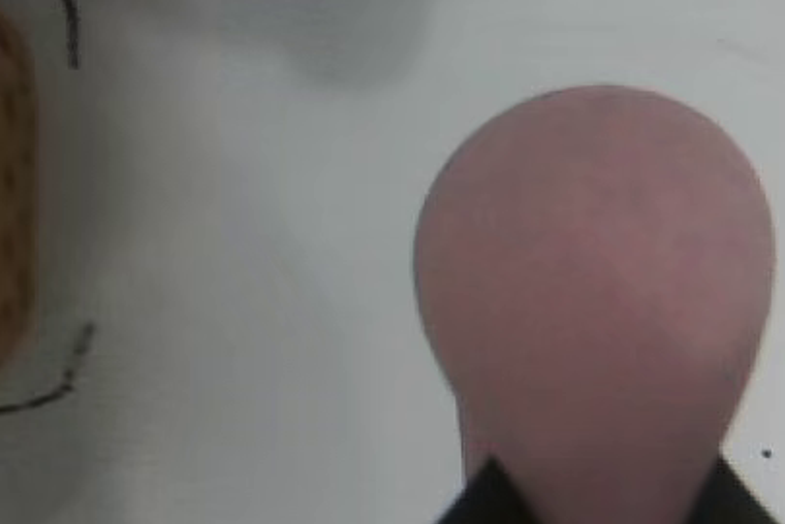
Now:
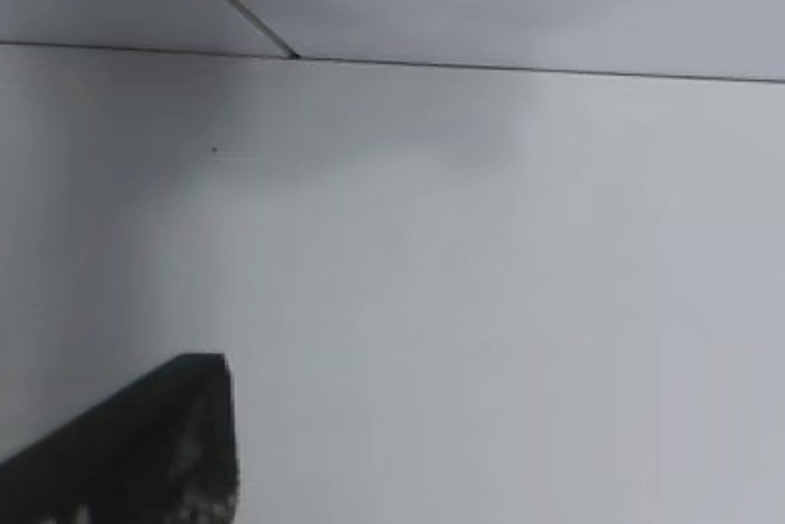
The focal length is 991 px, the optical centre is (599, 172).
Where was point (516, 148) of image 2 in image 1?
out of view
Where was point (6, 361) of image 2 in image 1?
out of view
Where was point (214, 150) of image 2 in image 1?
out of view
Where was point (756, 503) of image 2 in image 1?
out of view
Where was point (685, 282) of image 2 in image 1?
out of view
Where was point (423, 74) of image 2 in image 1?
out of view
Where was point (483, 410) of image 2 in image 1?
out of view
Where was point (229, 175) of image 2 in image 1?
out of view
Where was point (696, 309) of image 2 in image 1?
out of view
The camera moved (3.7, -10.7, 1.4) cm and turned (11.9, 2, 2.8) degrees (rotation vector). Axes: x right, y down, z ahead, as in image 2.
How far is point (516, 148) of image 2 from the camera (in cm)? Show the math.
In image 1: out of view, so can't triangulate
Estimated depth ≈ 36.4 cm
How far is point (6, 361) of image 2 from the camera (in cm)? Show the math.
In image 1: out of view, so can't triangulate
Estimated depth ≈ 35.1 cm
